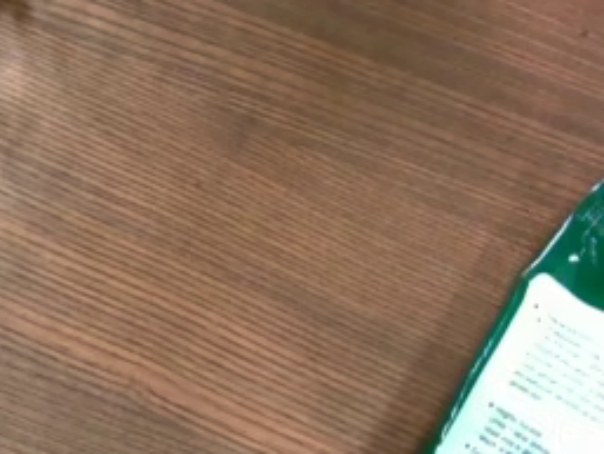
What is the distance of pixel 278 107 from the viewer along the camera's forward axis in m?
0.257

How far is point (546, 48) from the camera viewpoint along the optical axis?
278 mm

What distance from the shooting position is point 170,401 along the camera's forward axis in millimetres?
247

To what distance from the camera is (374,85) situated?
26.5 cm

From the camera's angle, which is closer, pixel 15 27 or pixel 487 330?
pixel 15 27

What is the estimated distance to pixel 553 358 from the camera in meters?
0.261

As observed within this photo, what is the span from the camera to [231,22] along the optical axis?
255 mm

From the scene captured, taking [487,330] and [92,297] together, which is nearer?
[92,297]

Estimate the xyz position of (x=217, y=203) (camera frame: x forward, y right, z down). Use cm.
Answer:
(25.2, -2.9, -0.8)

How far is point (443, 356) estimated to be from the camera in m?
0.268

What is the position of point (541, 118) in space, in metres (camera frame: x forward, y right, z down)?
(0.277, 0.078, -0.036)

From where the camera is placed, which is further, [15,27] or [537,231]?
[537,231]

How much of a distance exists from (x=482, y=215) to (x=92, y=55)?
140 mm

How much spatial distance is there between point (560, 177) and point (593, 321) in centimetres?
4.9

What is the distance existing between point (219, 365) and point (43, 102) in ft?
0.342

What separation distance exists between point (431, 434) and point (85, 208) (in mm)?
138

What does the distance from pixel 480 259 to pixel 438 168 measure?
0.034m

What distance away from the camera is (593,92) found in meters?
0.281

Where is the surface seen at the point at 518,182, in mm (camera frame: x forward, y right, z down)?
(275, 70, -15)

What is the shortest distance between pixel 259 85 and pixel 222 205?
41 mm

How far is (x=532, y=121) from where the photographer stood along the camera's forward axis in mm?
277
